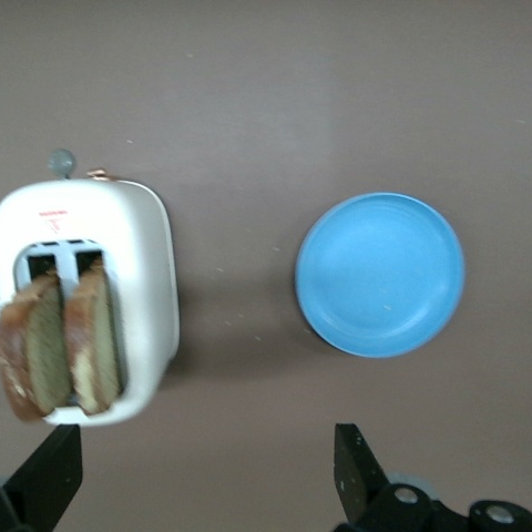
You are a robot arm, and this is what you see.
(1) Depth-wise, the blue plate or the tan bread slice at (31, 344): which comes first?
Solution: The tan bread slice
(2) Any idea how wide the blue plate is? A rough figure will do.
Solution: 201 mm
